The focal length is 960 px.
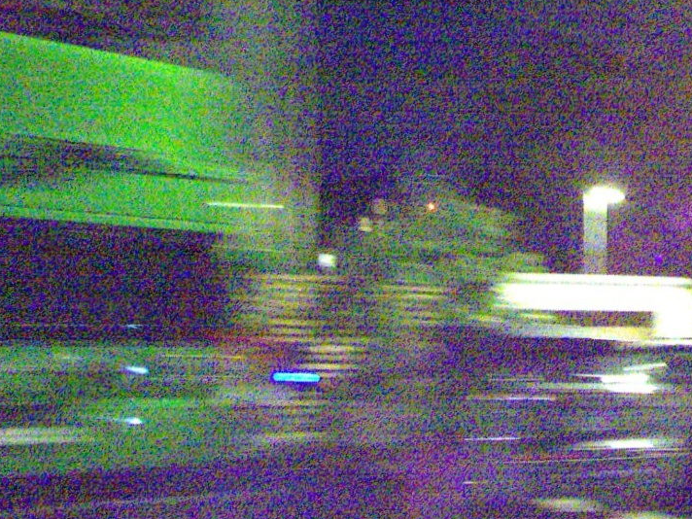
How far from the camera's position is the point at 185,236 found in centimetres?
627

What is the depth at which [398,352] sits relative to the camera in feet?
29.1

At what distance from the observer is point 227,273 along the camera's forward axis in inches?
249

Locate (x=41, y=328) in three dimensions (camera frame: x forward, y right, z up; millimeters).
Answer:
(5787, -1619, -383)

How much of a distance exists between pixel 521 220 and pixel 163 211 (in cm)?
3664

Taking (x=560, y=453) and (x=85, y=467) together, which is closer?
(x=85, y=467)

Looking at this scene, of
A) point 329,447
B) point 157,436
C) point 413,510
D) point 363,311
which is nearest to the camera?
point 157,436

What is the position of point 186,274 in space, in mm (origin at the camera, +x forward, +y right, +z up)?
(6347, -947, -105)

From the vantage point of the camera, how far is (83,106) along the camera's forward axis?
6.22 m

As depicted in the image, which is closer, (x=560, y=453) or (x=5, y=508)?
(x=5, y=508)

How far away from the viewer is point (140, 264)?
620cm

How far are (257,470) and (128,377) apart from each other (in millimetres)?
937

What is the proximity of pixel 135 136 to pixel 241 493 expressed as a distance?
2.16 metres

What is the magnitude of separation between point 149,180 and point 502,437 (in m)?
2.88

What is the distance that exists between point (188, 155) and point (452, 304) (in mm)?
6136

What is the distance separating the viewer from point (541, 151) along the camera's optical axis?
40961 millimetres

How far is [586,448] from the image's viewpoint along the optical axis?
273 inches

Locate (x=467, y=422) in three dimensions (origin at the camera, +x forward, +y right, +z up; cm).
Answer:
(720, 91, -118)

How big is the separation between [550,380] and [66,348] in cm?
332

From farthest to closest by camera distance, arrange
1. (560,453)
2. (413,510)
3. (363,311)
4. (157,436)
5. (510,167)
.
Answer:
(510,167), (363,311), (413,510), (560,453), (157,436)

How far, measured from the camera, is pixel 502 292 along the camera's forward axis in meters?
12.5

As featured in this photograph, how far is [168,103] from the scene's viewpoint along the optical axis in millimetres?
6444

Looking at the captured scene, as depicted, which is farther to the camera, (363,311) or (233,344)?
(363,311)
